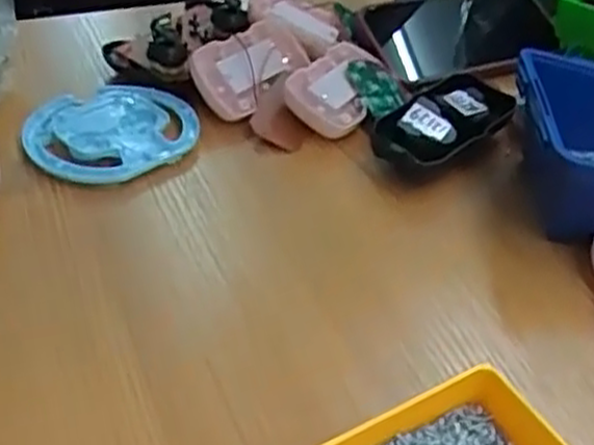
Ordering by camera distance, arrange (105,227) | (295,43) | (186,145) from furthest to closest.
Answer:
1. (295,43)
2. (186,145)
3. (105,227)

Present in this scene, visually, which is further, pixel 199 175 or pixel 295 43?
pixel 295 43

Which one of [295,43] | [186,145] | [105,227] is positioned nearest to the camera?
[105,227]

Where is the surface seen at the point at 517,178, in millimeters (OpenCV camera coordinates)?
(147, -29, 522)

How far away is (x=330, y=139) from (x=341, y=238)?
0.216ft

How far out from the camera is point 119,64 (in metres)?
0.568

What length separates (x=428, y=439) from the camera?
1.078 feet

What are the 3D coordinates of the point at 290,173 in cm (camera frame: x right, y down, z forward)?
(-0.4, -3.2, 51.3)

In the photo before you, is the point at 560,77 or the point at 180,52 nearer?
the point at 560,77

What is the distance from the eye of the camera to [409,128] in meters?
0.505

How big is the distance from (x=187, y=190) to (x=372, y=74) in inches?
6.49

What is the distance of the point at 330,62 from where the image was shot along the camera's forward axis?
0.556 meters

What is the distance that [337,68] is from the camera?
1.814 ft

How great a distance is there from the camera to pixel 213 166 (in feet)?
1.663

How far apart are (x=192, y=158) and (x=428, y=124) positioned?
0.153 meters

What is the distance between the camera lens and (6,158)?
0.502 meters

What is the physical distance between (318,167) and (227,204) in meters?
0.070

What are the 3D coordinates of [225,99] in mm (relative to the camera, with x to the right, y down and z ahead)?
(-48, -82, 528)

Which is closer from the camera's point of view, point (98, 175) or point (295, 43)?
point (98, 175)

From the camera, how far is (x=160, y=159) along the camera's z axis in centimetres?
49.8

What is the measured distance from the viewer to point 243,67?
552mm

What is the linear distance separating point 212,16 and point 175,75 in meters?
0.064

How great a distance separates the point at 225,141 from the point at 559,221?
22.0cm
